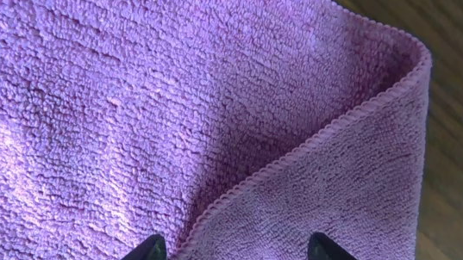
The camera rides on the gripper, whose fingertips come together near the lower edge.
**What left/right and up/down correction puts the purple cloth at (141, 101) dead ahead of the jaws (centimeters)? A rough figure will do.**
left by 4 centimetres and up by 4 centimetres

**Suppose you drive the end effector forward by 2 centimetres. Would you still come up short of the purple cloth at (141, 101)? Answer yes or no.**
yes

